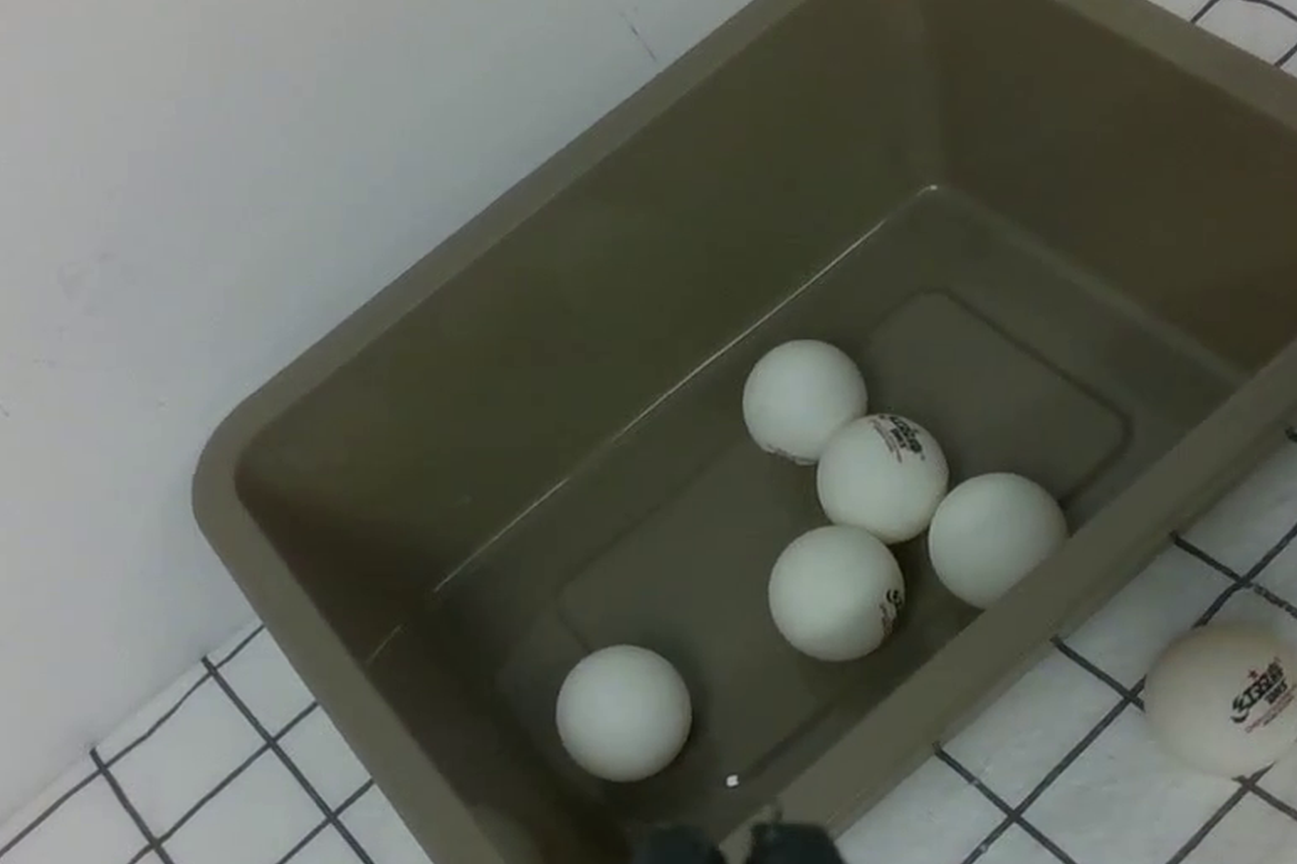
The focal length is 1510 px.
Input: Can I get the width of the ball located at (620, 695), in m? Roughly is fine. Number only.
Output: 0.04
